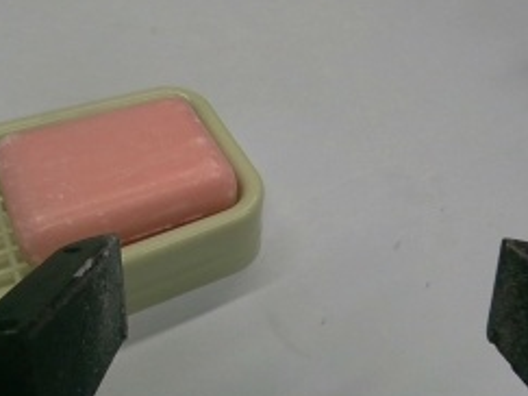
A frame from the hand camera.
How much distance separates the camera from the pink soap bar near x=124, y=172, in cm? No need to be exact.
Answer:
16 centimetres
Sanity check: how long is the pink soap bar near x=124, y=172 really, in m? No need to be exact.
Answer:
0.08 metres
